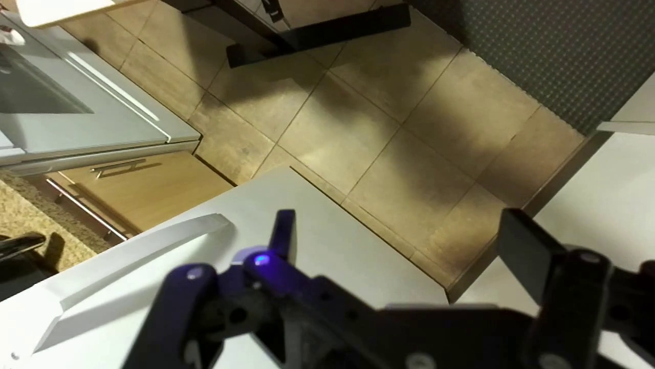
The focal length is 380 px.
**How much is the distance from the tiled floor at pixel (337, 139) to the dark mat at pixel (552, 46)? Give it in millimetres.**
About 827 mm apart.

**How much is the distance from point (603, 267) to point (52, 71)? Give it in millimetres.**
About 1461 mm apart.

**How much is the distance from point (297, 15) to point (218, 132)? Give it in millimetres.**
About 549 mm apart.

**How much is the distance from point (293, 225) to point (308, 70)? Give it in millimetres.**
About 1375 mm apart.

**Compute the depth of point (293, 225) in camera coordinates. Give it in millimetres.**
The depth is 138 mm.

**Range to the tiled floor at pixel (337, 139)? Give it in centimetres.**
It's roughly 146.7 cm from the lens.

